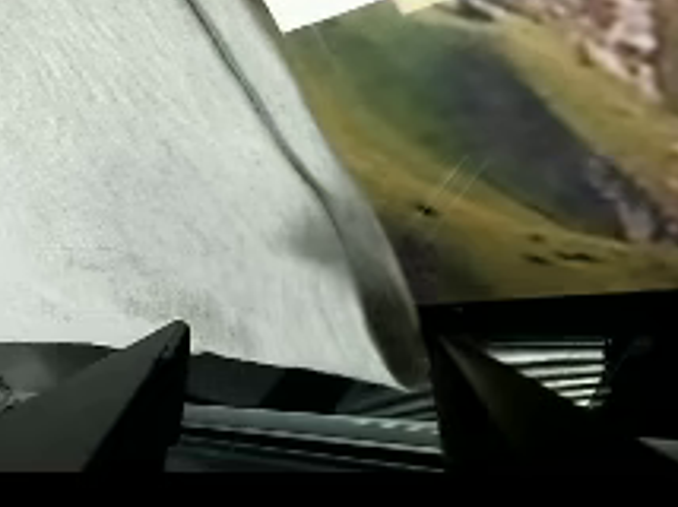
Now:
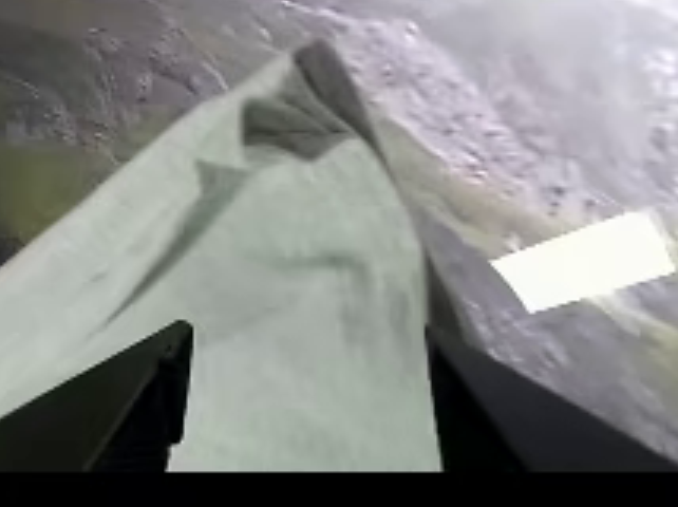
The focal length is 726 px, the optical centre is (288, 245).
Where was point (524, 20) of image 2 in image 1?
out of view
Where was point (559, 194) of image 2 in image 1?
out of view
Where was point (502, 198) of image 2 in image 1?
out of view
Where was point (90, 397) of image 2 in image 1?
on the gripper
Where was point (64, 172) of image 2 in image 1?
out of view
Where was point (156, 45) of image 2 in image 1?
out of view
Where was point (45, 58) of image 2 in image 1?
out of view
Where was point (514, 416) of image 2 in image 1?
on the gripper
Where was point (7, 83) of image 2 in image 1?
out of view
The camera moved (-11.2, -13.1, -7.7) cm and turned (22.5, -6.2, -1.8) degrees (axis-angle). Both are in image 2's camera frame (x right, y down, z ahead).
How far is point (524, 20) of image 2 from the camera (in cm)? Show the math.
Same point in image 1: out of view, so can't triangulate
Estimated depth ≈ 21.1 cm
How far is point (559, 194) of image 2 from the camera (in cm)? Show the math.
Same point in image 1: out of view, so can't triangulate
Estimated depth ≈ 21.9 cm
